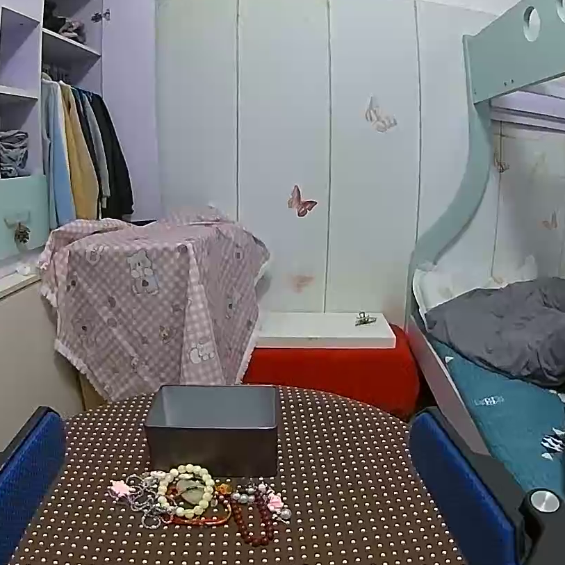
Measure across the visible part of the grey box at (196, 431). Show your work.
Real span ≈ 14.0 cm
Edge pixels: (145, 431), (278, 431)
Span in the image = 278 - 145 = 133 px
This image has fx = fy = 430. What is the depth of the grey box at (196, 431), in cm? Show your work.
Distance = focal length × real span / span in the image = 430 × 14.0 / 133 = 45.3 cm
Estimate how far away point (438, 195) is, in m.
1.68
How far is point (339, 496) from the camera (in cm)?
40.2
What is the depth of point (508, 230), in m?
1.66
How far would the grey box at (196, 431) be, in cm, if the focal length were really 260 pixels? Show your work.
Distance = focal length × real span / span in the image = 260 × 14.0 / 133 = 27.4 cm
